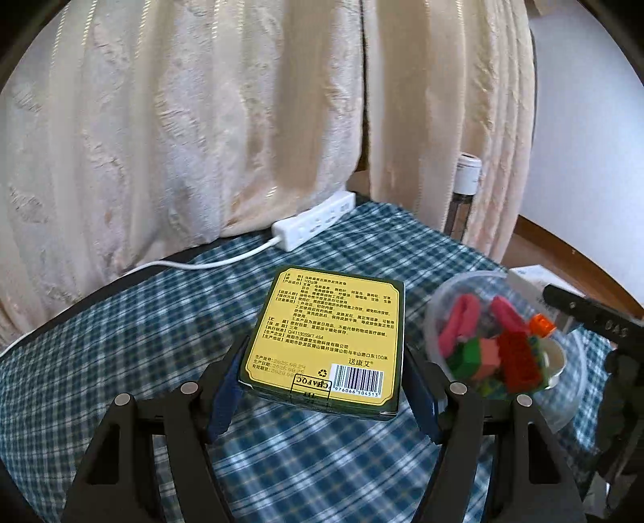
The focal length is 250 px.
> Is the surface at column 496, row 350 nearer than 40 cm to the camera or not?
yes
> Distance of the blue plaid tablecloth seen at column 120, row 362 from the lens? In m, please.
0.22
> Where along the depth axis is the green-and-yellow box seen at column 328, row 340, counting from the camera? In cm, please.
9
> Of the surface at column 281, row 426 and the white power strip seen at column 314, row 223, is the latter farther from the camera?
yes
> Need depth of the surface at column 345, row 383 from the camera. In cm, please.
8
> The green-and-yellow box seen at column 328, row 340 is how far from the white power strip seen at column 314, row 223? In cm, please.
33
